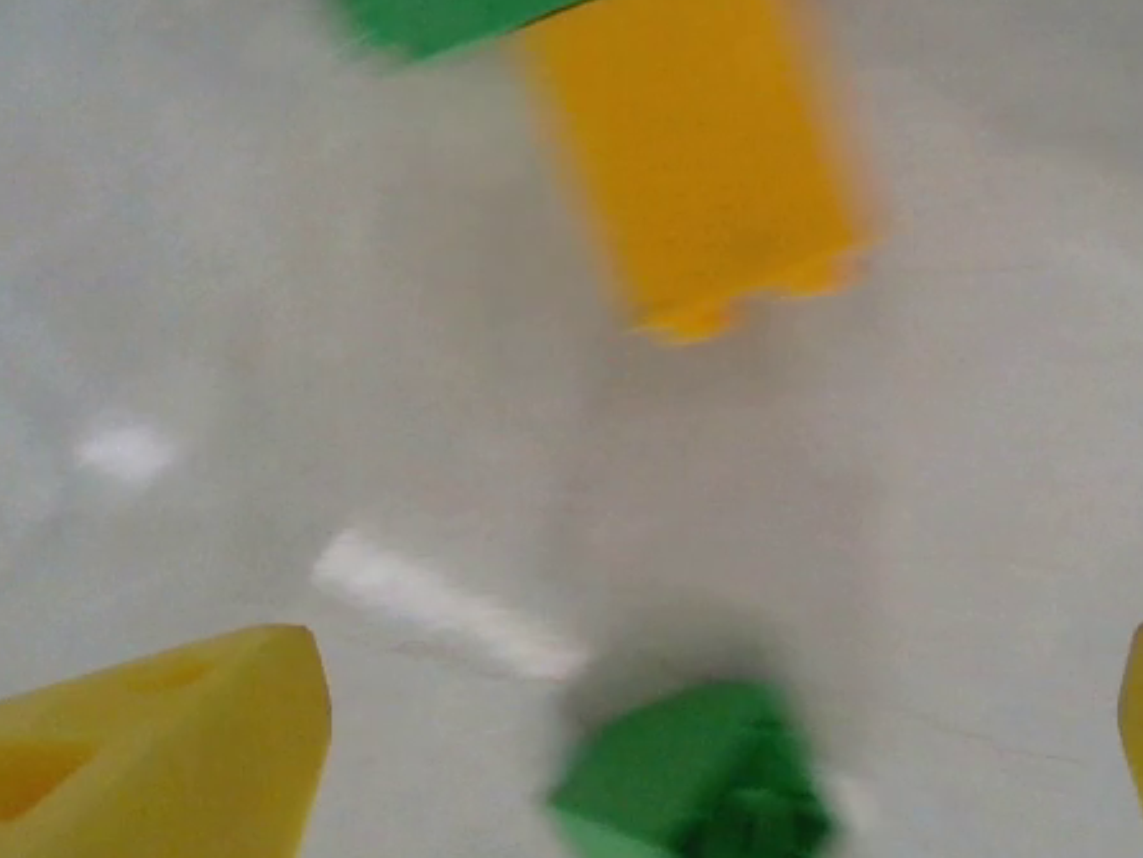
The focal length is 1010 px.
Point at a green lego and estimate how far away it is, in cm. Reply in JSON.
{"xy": [687, 808], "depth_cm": 14.5}
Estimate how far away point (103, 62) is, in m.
0.139
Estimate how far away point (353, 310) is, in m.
0.150
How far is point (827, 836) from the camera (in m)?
0.168
